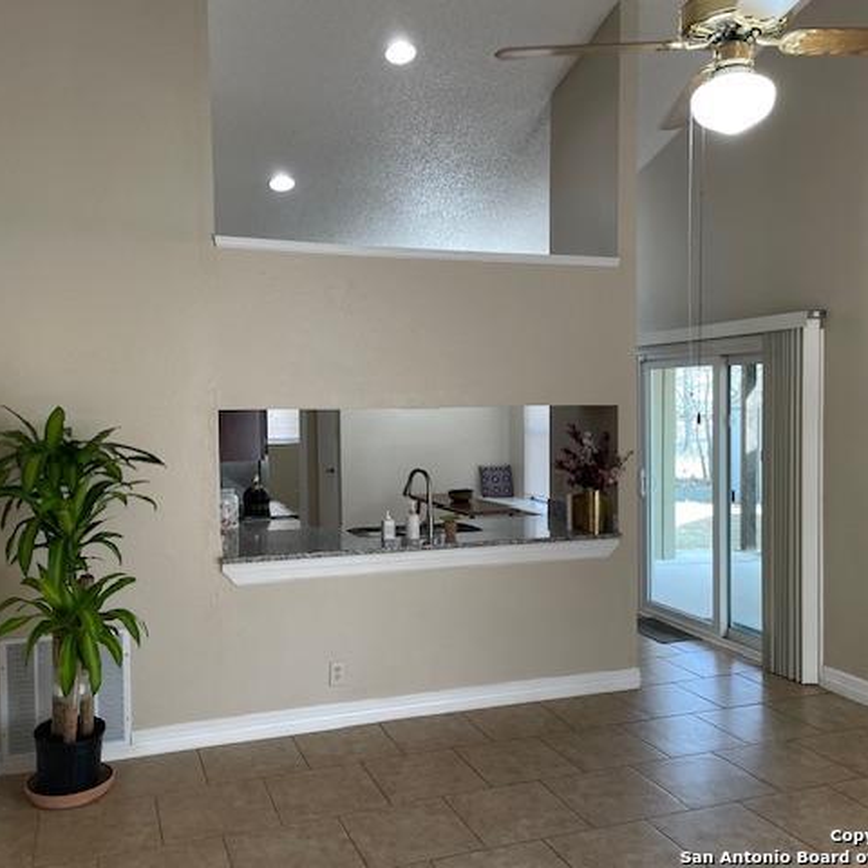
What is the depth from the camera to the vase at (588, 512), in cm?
465.2
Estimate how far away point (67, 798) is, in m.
3.378
